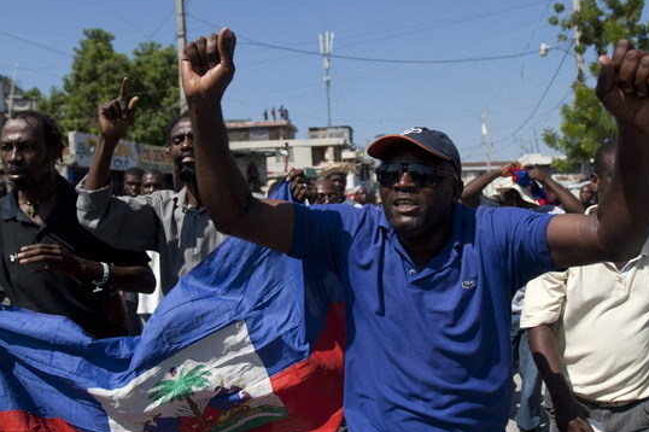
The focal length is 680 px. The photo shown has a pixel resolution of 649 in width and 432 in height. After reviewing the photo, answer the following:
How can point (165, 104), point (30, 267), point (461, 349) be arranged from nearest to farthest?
point (461, 349) < point (30, 267) < point (165, 104)

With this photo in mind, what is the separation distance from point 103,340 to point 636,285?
2297 millimetres

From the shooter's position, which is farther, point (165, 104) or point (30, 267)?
point (165, 104)

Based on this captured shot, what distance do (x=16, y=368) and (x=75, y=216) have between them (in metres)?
0.70

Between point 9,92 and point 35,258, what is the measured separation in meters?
41.2

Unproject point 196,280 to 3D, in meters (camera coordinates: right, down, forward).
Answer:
(-0.56, 0.28, 3.01)

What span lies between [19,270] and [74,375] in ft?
1.70

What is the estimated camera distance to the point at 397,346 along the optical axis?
213 centimetres

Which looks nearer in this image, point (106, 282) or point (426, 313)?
point (426, 313)

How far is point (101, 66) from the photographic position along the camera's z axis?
1322 inches

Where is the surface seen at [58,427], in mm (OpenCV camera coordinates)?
(-1137, 906, 2942)

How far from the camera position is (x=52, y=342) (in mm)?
2891

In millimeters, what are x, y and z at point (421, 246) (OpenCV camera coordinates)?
(314, 100, 2202)

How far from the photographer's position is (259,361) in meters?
3.05

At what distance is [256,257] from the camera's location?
3038mm

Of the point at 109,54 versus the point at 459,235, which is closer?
the point at 459,235

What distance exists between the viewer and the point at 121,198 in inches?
123

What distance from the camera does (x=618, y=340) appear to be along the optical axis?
2917 mm

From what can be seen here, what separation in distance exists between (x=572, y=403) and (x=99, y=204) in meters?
2.09

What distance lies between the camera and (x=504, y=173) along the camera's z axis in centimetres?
591

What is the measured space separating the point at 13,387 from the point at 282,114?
62.8m

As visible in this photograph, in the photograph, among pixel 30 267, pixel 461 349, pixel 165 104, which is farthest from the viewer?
pixel 165 104

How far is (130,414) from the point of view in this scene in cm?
294
